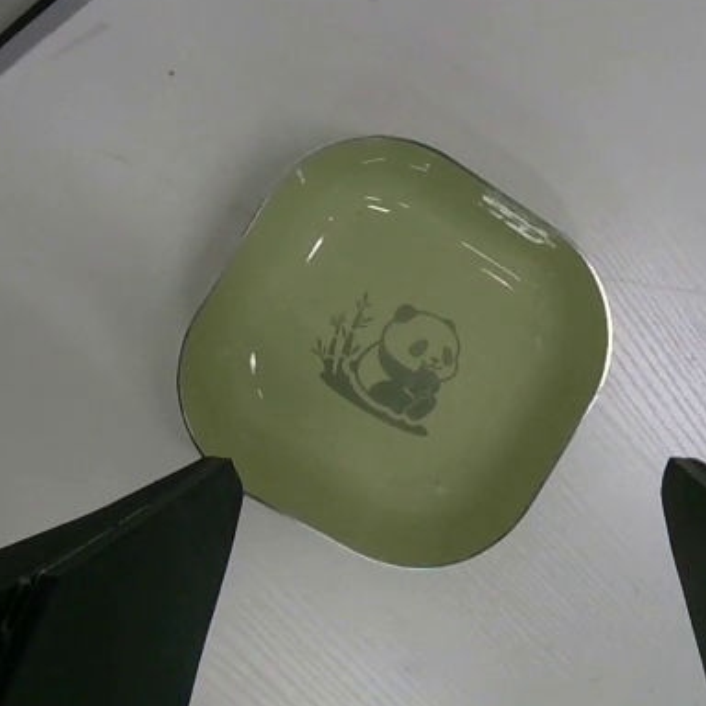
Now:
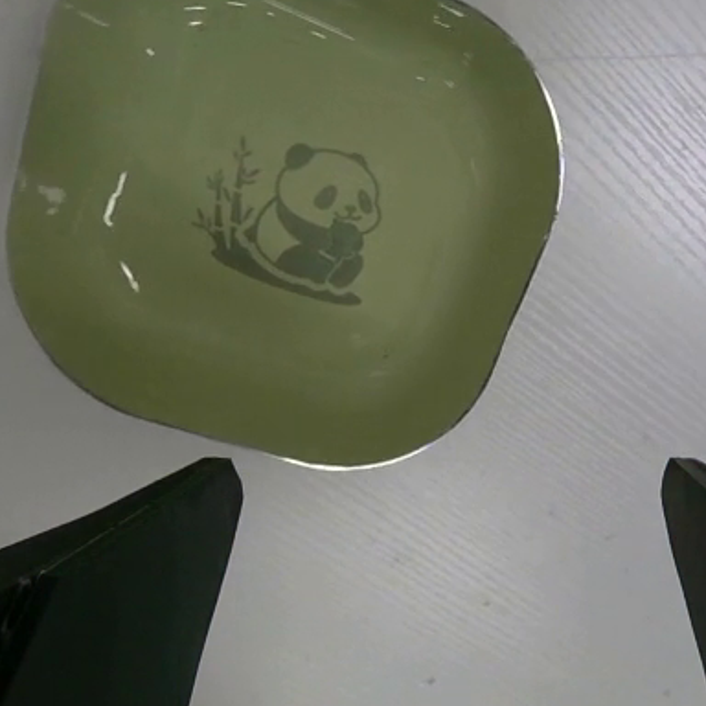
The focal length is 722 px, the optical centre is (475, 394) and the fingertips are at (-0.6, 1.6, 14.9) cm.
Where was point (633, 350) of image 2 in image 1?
[635, 511]
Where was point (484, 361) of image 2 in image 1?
[525, 495]
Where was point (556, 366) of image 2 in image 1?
[571, 515]
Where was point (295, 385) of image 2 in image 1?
[360, 492]
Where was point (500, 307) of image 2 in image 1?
[545, 453]
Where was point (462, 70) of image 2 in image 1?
[542, 272]
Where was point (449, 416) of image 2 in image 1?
[486, 538]
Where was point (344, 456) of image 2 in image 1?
[396, 555]
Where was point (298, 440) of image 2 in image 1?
[359, 535]
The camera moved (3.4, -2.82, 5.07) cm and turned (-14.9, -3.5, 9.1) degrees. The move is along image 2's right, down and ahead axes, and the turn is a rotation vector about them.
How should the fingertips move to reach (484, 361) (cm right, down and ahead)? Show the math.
In image 1: (525, 495)
Lens distortion: small
Without the rotation = (525, 495) rotated by (14.9, 3.5, -9.1) degrees = (570, 294)
Parallax in x = 570 - 484 = 86 px
Pixels from centre = 570 - 475 = 95 px
Depth = (focal length * move right - pixels from centre * move ahead) / parallax = (722 * 3.4 - 95 * 5.07) / 86 = (2454.8 - 481.65) / 86 = 1973.15 / 86 = 22.9 cm
Right of the camera = (x - centre x) * depth / focal length = (484 - 475) * 22.9 / 722 = 0.3 cm
Down from the camera = (y - centre y) * depth / focal length = (361 - 394) * 22.9 / 722 = -1.0 cm
From the fingertips = (right, down, depth) - fingertips = (0.3, -1.0, 22.9) - (-0.6, 1.6, 14.9) = (0.9, -2.6, 8.0) cm
Would closing now pinch that exact spot? no
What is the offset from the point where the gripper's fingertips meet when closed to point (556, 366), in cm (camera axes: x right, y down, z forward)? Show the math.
In image 1: (571, 515)
Lens distortion: small
Without the rotation = (571, 515) rotated by (14.9, 3.5, -9.1) degrees = (619, 307)
Parallax in x = 619 - 556 = 63 px
Pixels from centre = 619 - 475 = 144 px
Depth = (focal length * move right - pixels from centre * move ahead) / parallax = (722 * 3.4 - 144 * 5.07) / 63 = (2454.8 - 730.08) / 63 = 1724.72 / 63 = 27.4 cm
Right of the camera = (x - centre x) * depth / focal length = (556 - 475) * 27.4 / 722 = 3.1 cm
Down from the camera = (y - centre y) * depth / focal length = (366 - 394) * 27.4 / 722 = -1.1 cm
From the fingertips = (right, down, depth) - fingertips = (3.1, -1.1, 27.4) - (-0.6, 1.6, 14.9) = (3.7, -2.7, 12.5) cm
Would closing now pinch that exact spot? no
